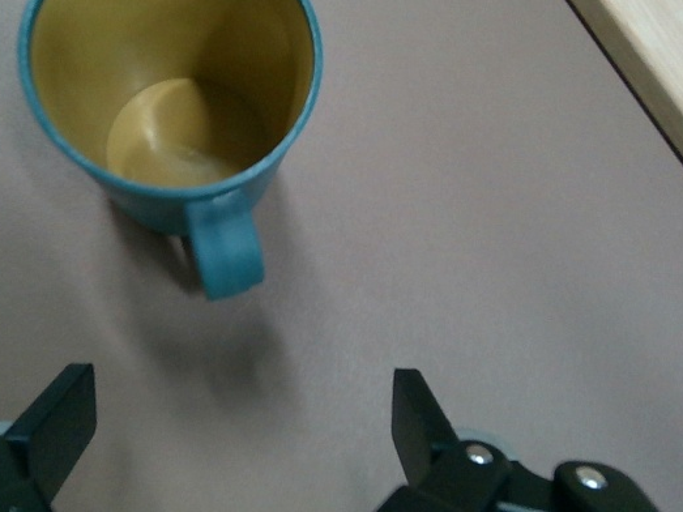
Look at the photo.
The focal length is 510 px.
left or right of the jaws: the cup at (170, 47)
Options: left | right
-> left
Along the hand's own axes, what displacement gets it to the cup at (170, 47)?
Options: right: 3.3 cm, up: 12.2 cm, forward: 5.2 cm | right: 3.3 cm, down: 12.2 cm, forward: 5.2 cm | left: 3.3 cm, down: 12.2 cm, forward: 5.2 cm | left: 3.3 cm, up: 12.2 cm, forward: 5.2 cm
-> left: 3.3 cm, up: 12.2 cm, forward: 5.2 cm
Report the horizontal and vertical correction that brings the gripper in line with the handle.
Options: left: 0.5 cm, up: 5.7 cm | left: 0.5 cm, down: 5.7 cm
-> left: 0.5 cm, up: 5.7 cm
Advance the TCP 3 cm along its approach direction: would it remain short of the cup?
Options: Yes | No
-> Yes
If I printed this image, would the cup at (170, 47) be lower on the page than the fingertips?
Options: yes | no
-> no
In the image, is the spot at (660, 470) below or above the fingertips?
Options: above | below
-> below
